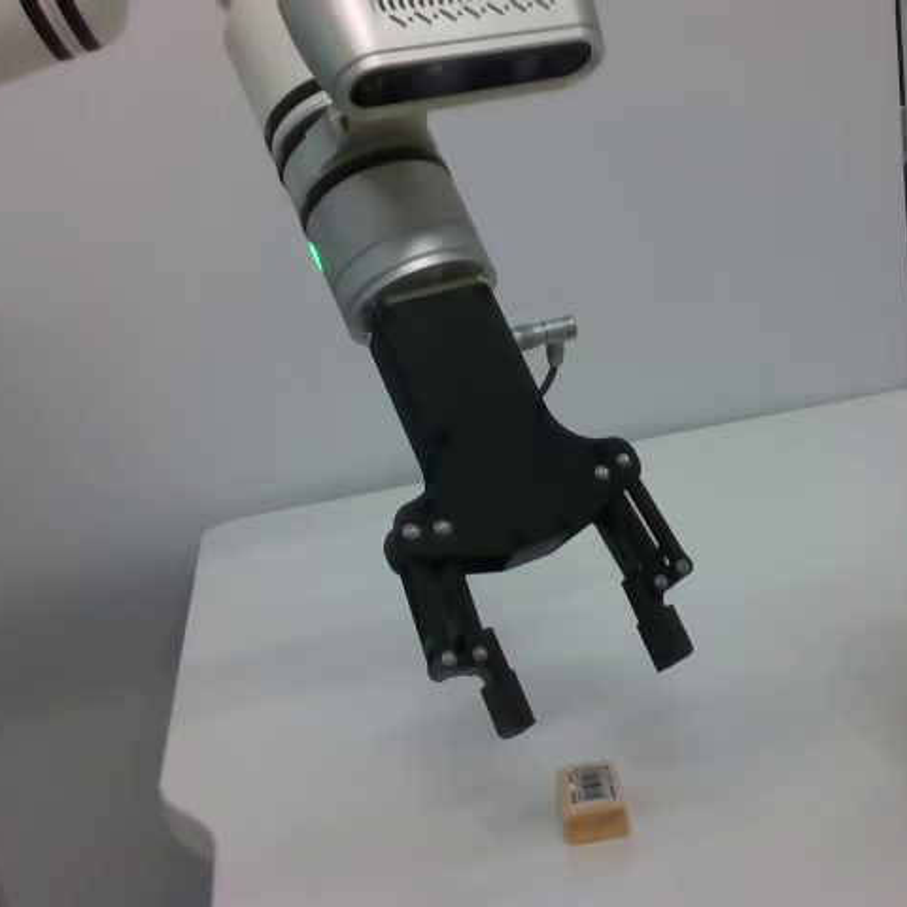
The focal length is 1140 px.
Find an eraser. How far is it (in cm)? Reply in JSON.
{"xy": [596, 800], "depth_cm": 40.7}
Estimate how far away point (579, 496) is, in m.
0.382
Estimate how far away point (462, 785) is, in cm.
45.4
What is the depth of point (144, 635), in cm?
87.9
